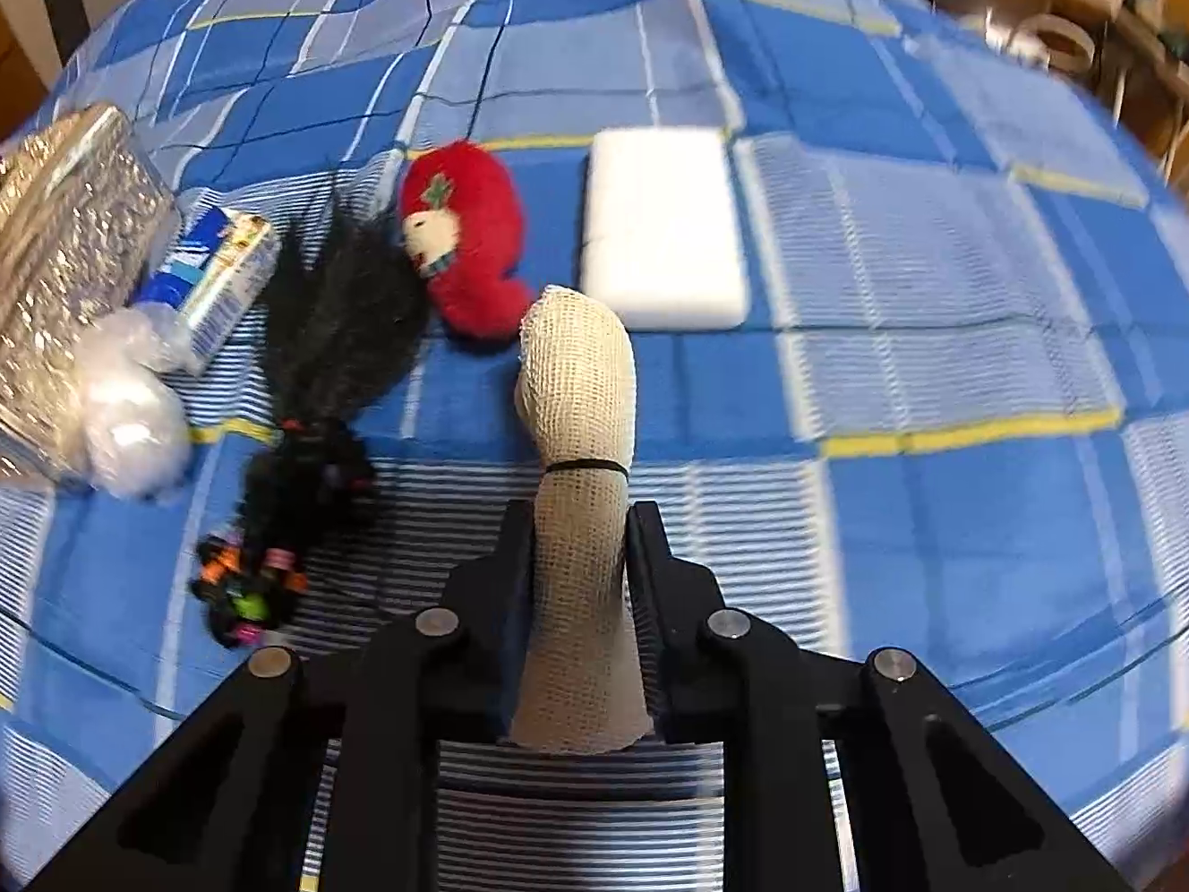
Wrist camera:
To help a person at the camera spot the red plush toy at 462,239, should I tell them it's right or left of the white sponge block at 663,230?
Options: left | right
left
If the photo were rotated 180 degrees, which side of the white sponge block at 663,230 would the black hairpiece at 332,338 be on, right or left?
Options: left | right
right
